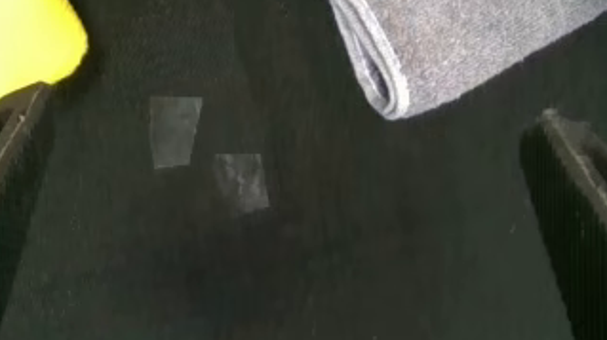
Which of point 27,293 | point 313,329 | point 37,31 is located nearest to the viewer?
point 37,31

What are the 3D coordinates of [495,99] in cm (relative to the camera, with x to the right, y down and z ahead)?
(8.9, -3.3, 30.2)

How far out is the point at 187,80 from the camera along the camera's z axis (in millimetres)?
240

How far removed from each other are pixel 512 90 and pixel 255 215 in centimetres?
14.0

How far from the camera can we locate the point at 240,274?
0.257 metres

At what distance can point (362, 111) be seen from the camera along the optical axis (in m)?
0.274

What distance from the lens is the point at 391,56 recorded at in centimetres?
24.8

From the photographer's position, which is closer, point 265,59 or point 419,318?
point 265,59

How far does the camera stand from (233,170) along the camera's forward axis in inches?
9.89

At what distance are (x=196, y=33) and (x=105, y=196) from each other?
7.4cm

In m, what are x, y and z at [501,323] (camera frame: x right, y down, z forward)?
(0.096, 0.076, 0.317)

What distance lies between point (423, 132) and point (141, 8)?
0.136 metres

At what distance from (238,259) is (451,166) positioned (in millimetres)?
110

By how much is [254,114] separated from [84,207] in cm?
7.8

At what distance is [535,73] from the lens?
0.310 meters

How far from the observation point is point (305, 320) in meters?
0.272

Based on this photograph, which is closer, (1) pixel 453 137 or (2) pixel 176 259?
(2) pixel 176 259

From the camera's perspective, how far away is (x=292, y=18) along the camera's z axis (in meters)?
0.256

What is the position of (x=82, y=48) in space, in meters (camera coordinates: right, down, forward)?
(-0.074, -0.041, 0.199)

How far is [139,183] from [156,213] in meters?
0.014

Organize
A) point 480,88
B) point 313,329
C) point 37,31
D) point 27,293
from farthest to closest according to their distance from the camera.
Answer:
point 480,88, point 313,329, point 27,293, point 37,31

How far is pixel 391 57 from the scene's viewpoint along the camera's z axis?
0.812 feet
